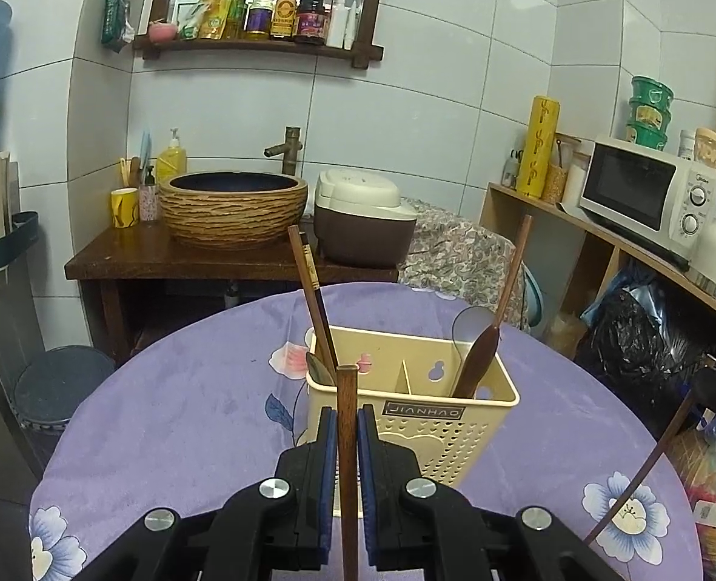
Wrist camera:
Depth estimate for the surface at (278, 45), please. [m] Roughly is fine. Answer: about 0.90 m
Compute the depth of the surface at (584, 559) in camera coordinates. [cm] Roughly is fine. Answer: about 5 cm
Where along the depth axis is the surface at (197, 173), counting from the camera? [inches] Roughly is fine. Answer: about 38 in
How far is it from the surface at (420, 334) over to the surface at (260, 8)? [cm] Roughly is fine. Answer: about 100 cm
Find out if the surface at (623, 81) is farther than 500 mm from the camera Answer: yes
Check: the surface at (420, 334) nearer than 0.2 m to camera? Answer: no
